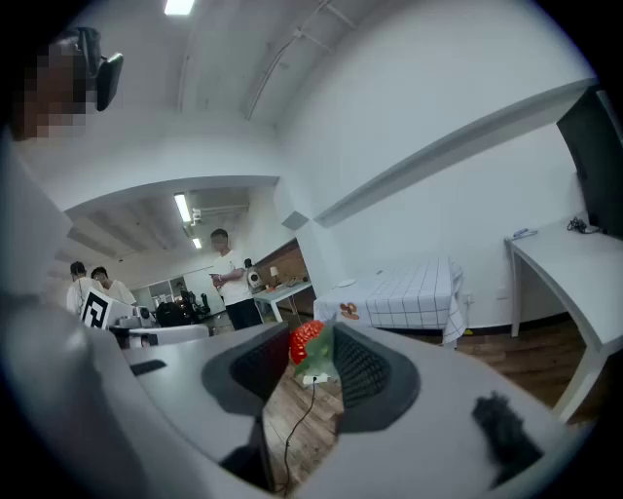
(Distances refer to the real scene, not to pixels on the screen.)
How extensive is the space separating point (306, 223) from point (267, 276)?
2416 mm

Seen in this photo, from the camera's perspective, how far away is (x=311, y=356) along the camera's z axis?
0.299 feet

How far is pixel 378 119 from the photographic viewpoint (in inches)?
35.33

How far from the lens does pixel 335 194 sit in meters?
1.419

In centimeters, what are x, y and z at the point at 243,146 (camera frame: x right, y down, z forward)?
(-90.8, -131.7, 158.2)

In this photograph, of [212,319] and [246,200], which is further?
[212,319]

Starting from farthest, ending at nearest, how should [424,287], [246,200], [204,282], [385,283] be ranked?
[204,282] → [246,200] → [385,283] → [424,287]

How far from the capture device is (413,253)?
3.674 feet

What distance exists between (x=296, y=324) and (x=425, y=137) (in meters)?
2.965

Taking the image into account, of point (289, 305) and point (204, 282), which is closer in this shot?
point (289, 305)

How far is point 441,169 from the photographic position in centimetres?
80.7

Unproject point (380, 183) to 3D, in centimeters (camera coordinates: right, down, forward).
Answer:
(60.3, -58.5, 120.8)

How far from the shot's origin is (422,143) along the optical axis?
74.2 cm

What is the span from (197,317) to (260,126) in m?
5.992

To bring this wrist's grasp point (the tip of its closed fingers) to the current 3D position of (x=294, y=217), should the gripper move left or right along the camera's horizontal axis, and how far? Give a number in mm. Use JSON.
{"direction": "left", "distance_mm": 232}

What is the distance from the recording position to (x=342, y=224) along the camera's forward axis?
5.372ft

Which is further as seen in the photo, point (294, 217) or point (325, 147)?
point (294, 217)

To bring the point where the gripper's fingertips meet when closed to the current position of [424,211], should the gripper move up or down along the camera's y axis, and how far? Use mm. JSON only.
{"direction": "up", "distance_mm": 346}

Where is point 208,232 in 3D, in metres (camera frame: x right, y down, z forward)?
(-3.558, -0.530, 4.355)

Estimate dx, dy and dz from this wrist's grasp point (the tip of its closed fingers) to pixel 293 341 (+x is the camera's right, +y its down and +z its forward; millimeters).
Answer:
(-8, 16, -9)

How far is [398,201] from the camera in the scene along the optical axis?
44.29 inches

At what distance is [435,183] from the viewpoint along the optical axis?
869 mm

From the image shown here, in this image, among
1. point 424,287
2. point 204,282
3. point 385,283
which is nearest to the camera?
point 424,287

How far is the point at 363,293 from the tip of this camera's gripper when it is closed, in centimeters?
80.6

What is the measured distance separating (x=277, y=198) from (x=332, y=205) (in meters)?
0.841

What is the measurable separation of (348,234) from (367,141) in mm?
936

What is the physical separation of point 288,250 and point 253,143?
1845mm
